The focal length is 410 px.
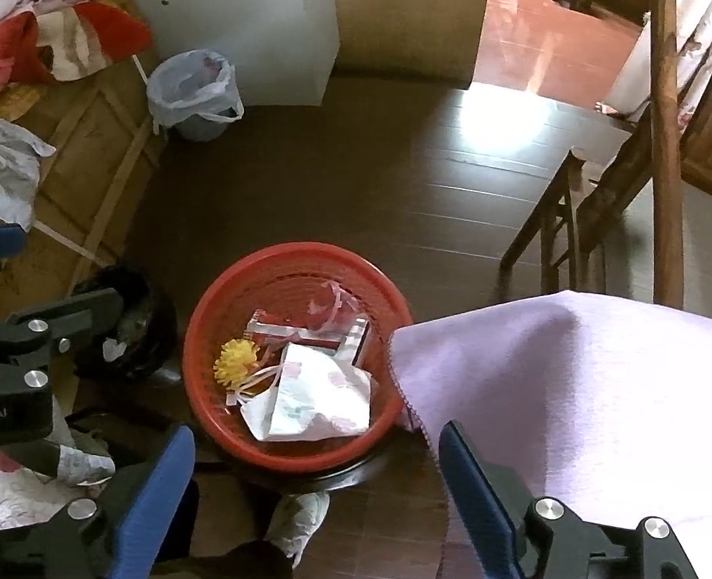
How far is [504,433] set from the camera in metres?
0.159

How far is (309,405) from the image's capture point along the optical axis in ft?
1.086

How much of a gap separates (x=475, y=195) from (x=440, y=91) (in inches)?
18.92

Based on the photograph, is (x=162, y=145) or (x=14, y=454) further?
(x=162, y=145)

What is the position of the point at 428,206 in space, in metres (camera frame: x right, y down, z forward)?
(0.198, -0.228, 1.081)

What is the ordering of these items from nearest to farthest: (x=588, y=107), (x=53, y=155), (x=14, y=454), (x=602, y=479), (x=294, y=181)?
(x=602, y=479) → (x=14, y=454) → (x=53, y=155) → (x=294, y=181) → (x=588, y=107)

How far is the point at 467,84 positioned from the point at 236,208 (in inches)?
37.65

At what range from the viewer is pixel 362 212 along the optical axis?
107.2 centimetres

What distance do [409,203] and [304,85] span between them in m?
0.503

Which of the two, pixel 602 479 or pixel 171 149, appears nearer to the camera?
pixel 602 479

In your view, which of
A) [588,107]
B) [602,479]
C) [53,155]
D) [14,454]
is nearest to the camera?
[602,479]

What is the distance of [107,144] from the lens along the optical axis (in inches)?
34.00

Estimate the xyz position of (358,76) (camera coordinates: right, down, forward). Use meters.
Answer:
(0.022, -0.766, 1.313)

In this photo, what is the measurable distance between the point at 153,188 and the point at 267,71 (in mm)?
505

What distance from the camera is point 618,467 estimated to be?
126 millimetres

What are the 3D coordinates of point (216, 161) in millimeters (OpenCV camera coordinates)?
(-418, -400, 1148)

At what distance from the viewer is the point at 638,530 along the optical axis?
65 millimetres

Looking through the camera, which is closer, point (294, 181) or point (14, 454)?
point (14, 454)

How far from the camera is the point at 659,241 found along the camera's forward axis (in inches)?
12.61

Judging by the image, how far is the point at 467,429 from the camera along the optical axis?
0.589 feet

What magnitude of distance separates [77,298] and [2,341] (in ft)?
0.136

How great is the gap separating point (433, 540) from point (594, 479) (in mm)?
798

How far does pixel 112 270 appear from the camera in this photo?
75.2cm
